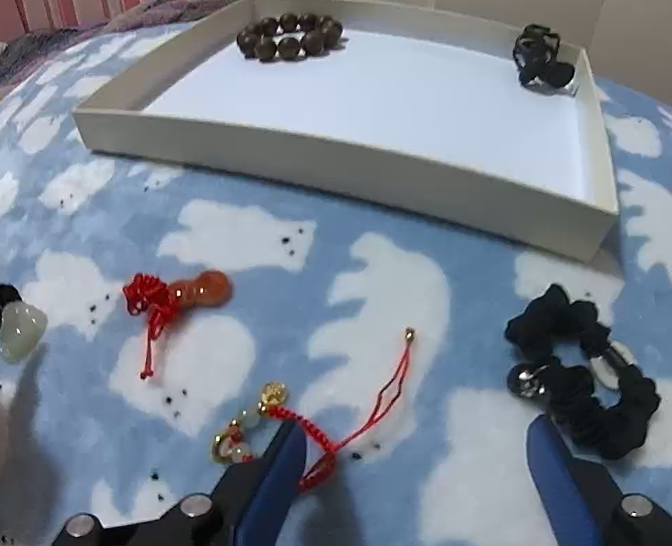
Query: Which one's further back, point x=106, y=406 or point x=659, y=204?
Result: point x=659, y=204
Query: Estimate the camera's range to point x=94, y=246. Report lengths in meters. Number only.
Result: 0.201
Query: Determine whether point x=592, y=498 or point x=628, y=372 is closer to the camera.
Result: point x=592, y=498
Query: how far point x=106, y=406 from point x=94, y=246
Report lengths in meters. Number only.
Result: 0.092
